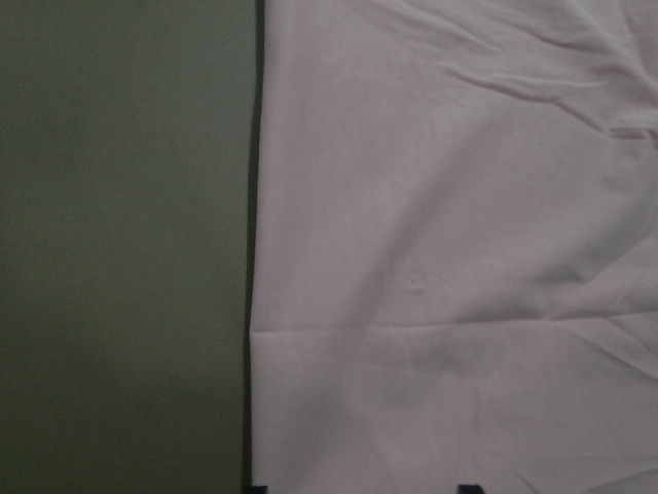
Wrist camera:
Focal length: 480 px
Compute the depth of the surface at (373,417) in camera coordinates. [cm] 19.0 centimetres or so.
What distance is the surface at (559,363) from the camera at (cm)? About 21.3 centimetres from the camera.
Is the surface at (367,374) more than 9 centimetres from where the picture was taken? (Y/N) Y
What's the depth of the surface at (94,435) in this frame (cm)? It's about 16.9 centimetres away.
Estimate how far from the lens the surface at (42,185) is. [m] The surface at (42,185) sits about 0.183 metres away.
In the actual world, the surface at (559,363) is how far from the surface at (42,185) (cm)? That's roughly 22.8 centimetres.
